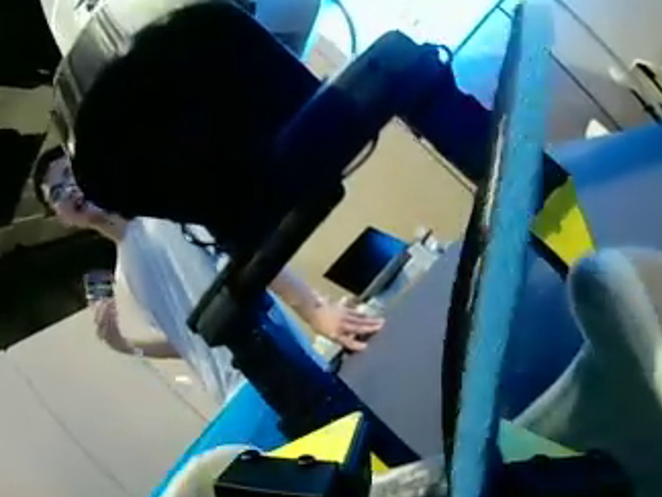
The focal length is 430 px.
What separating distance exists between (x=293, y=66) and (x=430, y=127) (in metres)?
0.050

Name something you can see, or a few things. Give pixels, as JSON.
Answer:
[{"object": "insole", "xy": [481, 367]}]

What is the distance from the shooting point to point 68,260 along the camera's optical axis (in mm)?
5232

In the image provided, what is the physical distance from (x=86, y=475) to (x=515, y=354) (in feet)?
6.819

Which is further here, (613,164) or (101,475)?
(101,475)

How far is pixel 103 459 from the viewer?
1.724 meters

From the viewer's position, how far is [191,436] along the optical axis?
2.245 metres

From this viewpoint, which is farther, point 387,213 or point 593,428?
point 387,213

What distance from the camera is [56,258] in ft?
16.806

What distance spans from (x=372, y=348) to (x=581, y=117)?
170.7 cm

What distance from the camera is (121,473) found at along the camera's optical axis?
1.736m

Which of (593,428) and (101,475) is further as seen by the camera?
(101,475)

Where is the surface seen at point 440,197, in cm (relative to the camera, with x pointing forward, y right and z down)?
(215.3, 55.5, -26.4)

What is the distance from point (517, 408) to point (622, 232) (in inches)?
7.07

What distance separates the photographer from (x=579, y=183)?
494 millimetres

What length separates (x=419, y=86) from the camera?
0.433 feet

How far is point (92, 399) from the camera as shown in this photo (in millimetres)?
1949

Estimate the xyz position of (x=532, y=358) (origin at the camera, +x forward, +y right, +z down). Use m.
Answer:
(0.299, 0.152, 0.086)
